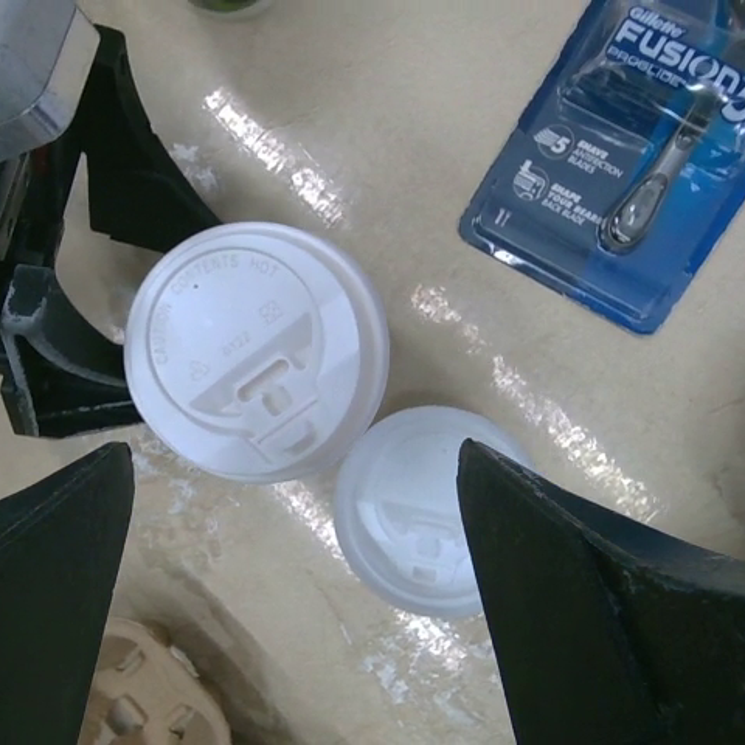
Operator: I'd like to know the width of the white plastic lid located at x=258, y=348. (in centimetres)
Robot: 9 cm
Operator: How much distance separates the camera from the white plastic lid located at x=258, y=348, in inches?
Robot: 8 in
